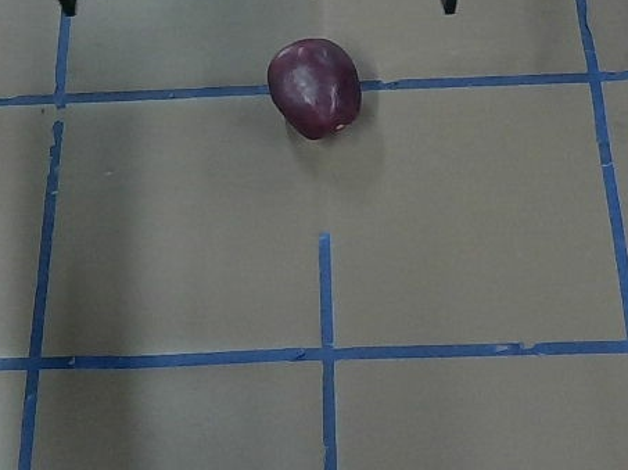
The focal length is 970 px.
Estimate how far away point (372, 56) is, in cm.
89.6
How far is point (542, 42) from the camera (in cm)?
89.6
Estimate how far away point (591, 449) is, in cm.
74.6
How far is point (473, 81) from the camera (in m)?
0.878
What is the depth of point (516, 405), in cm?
76.4
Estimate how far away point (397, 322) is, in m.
0.797
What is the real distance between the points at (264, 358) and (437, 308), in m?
0.148
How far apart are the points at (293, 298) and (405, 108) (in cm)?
19.8
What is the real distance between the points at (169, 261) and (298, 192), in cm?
12.5
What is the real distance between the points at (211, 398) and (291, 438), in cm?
7.1
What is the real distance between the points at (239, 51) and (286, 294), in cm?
23.3
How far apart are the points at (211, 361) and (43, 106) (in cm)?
28.5
